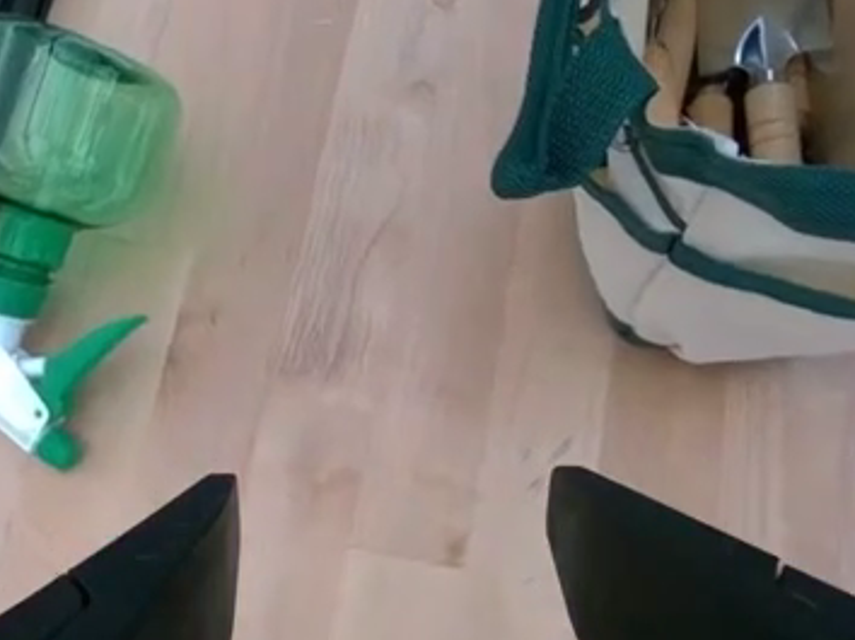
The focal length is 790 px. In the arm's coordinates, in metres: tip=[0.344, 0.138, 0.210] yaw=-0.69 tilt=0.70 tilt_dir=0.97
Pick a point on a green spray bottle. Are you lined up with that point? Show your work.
Green spray bottle: at (49, 187)
Spot straight below the gripper: (387, 589)
Error right in the image ≈ -0.127 m
Error up in the image ≈ 0.151 m
Image right, in the arm's axes = (cos(yaw), sin(yaw)) = (cos(-0.69), sin(-0.69)) = (0.771, -0.637)
Image up, in the arm's axes = (-sin(yaw), cos(yaw)) = (0.637, 0.771)
Move = error right × image right + error up × image up = -0.127 × (0.771, -0.637) + 0.151 × (0.637, 0.771) = (-0.002, 0.197) m
New position = tip + move = (0.344, 0.138) + (-0.002, 0.197) = (0.342, 0.335) m
Distance to move = √((-0.002)² + 0.197²) = 0.197 m
Lined up (within 0.02 m)? 0.197 ≥ 0.02, so no
